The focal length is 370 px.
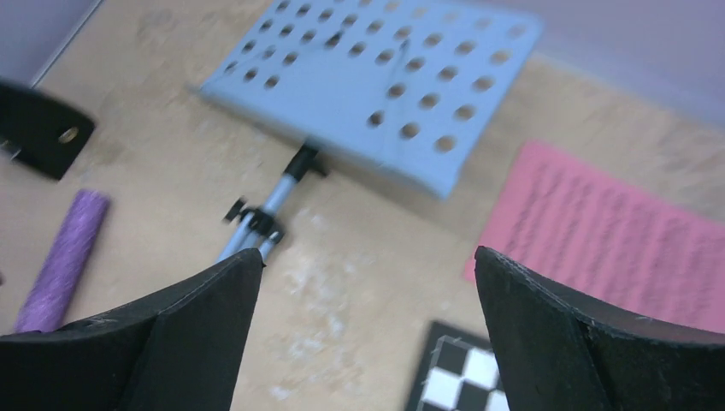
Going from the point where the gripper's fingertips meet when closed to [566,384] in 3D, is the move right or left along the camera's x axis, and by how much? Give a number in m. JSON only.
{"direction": "right", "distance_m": 0.044}

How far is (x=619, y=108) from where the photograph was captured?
518mm

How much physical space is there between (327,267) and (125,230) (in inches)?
11.16

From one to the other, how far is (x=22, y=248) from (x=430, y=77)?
0.58m

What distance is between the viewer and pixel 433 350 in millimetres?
431

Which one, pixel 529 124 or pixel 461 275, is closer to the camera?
pixel 461 275

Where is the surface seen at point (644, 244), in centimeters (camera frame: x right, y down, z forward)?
(35.1, 4.3, 47.0)

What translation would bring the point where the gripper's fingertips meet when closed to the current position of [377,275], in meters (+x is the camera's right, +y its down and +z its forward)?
(0.012, 0.056, 0.326)

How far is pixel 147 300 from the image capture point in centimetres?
9.2

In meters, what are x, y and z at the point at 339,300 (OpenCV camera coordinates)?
(-0.038, 0.114, 0.469)

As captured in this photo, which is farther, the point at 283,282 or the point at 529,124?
the point at 529,124

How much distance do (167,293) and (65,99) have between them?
64.1cm

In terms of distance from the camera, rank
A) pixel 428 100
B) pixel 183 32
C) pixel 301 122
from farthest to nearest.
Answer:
pixel 183 32, pixel 301 122, pixel 428 100

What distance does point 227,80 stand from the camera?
0.52 m

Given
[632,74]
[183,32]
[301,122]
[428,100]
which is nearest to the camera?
[428,100]

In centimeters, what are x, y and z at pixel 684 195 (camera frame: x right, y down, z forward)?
(41.5, -2.0, 48.4)

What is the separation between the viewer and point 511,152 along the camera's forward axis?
1.666ft

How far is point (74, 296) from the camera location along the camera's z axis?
48.2 cm

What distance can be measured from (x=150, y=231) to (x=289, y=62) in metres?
0.30

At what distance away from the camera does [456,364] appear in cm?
42.6

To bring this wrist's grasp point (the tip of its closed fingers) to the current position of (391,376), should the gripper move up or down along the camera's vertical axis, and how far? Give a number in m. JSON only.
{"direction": "down", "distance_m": 0.173}

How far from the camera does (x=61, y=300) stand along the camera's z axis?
1.497 ft

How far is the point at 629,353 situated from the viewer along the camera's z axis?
0.06 meters

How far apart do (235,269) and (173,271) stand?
426 mm

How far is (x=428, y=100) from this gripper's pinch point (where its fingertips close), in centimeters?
29.4
